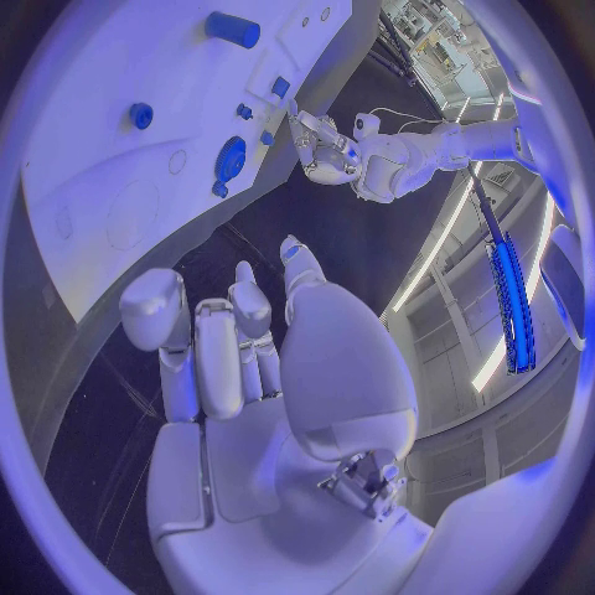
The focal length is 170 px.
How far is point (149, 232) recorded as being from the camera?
151 millimetres

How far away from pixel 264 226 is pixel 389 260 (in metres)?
0.885

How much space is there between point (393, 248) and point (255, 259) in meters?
0.943

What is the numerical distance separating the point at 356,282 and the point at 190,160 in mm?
1192

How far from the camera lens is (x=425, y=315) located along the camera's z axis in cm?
228.9

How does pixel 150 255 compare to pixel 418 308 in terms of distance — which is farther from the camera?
pixel 418 308

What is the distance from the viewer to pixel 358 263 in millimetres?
1102

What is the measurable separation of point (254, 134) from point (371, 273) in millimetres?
1099

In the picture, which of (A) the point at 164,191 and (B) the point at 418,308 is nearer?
(A) the point at 164,191

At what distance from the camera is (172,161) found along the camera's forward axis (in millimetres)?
127

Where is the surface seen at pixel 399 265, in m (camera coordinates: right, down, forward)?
(0.789, -0.179, 1.059)

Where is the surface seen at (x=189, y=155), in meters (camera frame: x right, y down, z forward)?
(-0.116, -0.128, 0.143)

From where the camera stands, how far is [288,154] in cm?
50.8

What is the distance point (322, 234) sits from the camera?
3.402 feet

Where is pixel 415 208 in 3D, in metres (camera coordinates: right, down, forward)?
(0.792, -0.447, 0.833)

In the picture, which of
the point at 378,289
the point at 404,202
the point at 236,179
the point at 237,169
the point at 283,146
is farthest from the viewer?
the point at 378,289

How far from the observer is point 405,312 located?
2568 millimetres

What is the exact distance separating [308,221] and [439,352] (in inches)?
102.67

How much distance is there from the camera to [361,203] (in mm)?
892

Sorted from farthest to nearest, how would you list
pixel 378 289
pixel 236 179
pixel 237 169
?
pixel 378 289 → pixel 236 179 → pixel 237 169

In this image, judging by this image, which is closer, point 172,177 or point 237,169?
point 172,177

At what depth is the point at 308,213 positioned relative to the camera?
0.983 metres

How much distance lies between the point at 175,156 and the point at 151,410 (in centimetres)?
75.4
